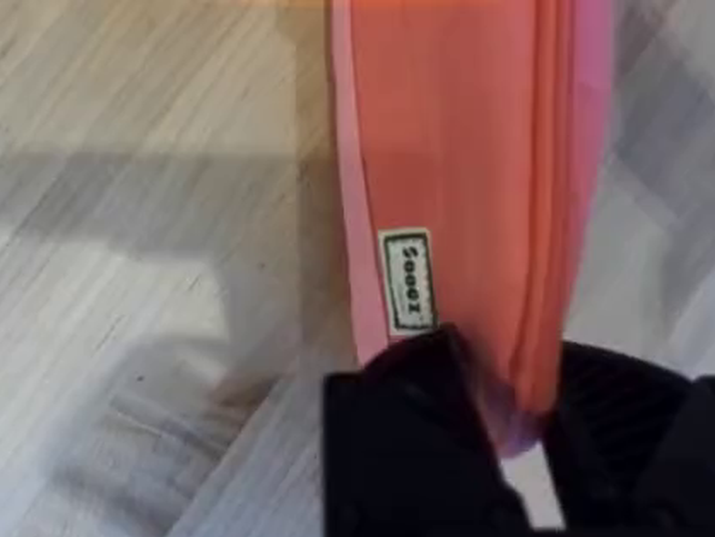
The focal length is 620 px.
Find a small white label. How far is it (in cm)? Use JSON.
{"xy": [404, 281], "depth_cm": 20.6}
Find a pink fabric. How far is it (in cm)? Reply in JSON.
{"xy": [462, 154], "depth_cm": 18.7}
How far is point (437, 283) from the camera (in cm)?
20.1
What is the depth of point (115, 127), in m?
0.221
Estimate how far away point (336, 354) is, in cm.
24.7
